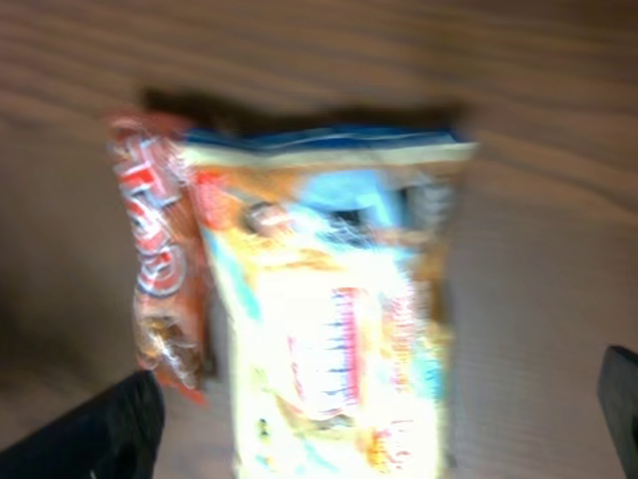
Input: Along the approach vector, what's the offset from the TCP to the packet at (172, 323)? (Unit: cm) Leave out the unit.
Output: 13.7
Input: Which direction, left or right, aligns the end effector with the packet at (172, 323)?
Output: left
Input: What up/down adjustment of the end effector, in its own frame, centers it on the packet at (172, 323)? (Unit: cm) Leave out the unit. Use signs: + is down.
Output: 8.1
